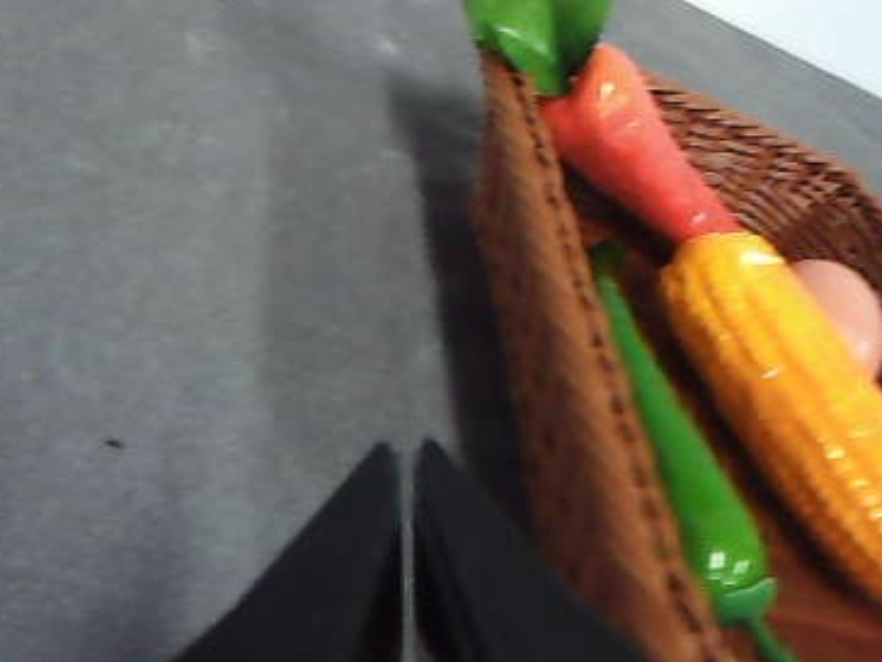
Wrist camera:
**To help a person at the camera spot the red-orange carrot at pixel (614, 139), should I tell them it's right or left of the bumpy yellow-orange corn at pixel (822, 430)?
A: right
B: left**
B

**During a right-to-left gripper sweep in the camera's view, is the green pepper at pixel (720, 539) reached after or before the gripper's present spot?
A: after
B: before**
B

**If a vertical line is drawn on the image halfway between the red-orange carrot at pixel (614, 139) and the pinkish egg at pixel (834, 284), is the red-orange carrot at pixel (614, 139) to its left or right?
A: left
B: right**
A

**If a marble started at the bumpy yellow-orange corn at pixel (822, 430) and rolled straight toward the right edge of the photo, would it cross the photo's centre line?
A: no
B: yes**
A

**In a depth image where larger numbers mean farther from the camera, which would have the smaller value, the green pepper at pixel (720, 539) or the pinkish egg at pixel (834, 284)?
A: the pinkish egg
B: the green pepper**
B

